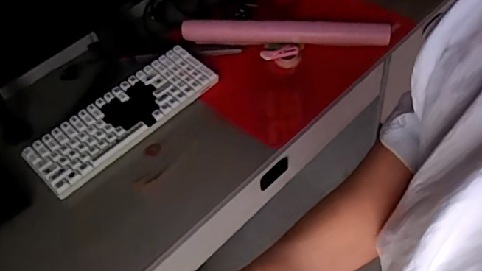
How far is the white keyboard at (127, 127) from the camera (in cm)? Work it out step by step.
Endpoints: (40, 177), (197, 59)
True span ≈ 36.6 cm
Span in the image = √((197 - 40)² + (177 - 59)²) = 196 px
Focal length ≈ 480 px
Distance = focal length × true span / span in the image = 480 × 36.6 / 196 = 89.6 cm
